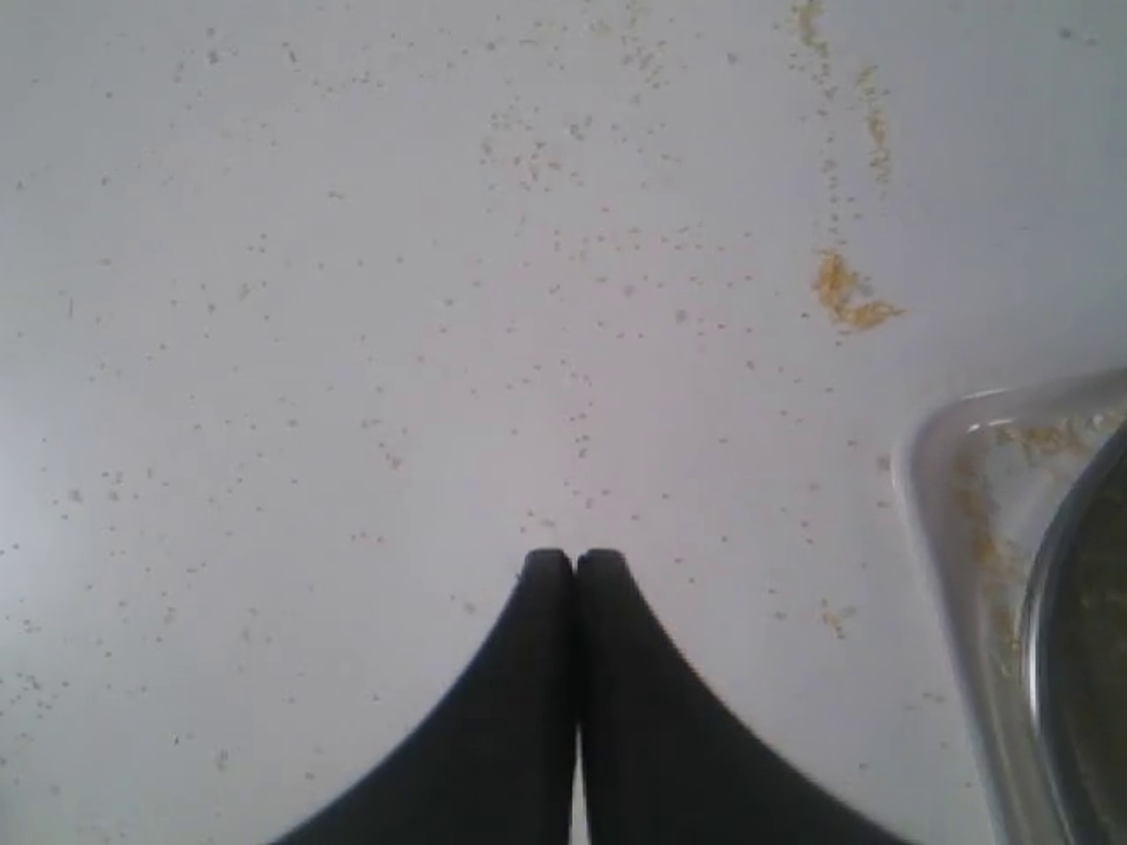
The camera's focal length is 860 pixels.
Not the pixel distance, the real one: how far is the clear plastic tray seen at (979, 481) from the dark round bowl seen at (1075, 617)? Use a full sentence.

In the real scene, the clear plastic tray seen at (979, 481) and the dark round bowl seen at (1075, 617) are separated by 4.7 cm, point to point.

